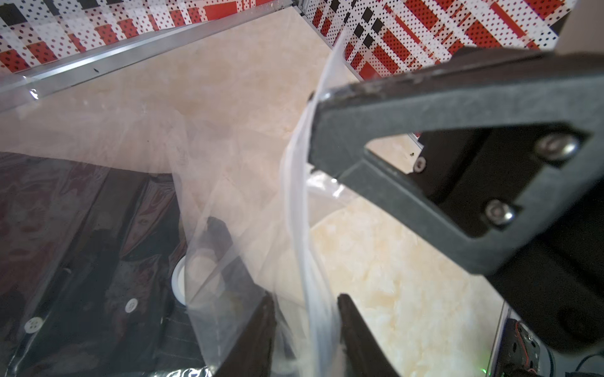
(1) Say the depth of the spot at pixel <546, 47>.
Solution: Approximately 31.8 centimetres
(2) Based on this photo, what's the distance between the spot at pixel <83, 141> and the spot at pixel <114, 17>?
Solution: Approximately 19.3 centimetres
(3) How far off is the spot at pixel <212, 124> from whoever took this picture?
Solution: Approximately 31.9 centimetres
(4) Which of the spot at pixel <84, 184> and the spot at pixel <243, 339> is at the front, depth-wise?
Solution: The spot at pixel <243, 339>
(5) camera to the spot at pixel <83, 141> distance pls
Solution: Approximately 25.8 centimetres
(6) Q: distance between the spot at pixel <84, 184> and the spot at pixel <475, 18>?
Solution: Approximately 60.7 centimetres
